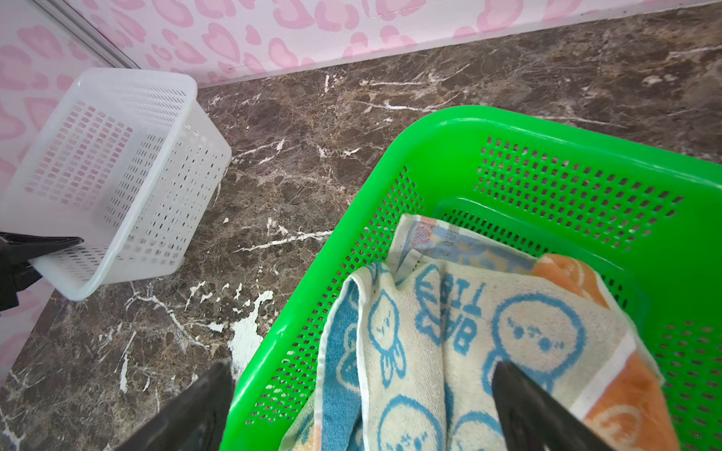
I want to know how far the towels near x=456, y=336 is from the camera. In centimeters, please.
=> 18.1 centimeters.
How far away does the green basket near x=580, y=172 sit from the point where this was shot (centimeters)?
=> 19.4 centimeters.
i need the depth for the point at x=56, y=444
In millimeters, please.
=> 374 millimeters.
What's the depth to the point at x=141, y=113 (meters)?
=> 0.498 meters.
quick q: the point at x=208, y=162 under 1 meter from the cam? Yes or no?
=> Yes.
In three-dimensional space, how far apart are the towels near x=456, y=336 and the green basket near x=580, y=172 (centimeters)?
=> 14.3 centimeters.
